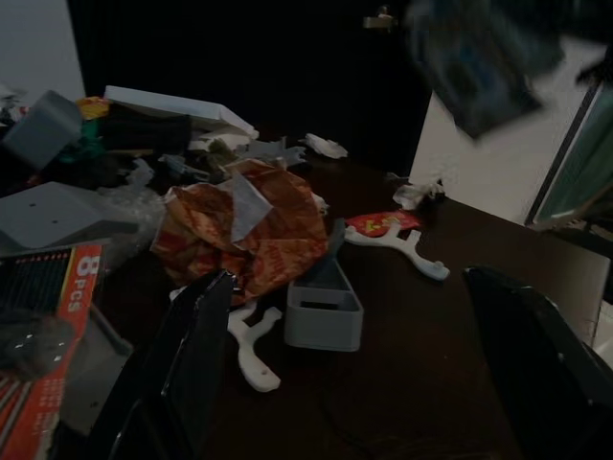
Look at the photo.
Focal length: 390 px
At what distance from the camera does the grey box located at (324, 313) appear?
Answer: 24.8 cm
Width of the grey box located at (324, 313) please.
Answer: 5.0 cm
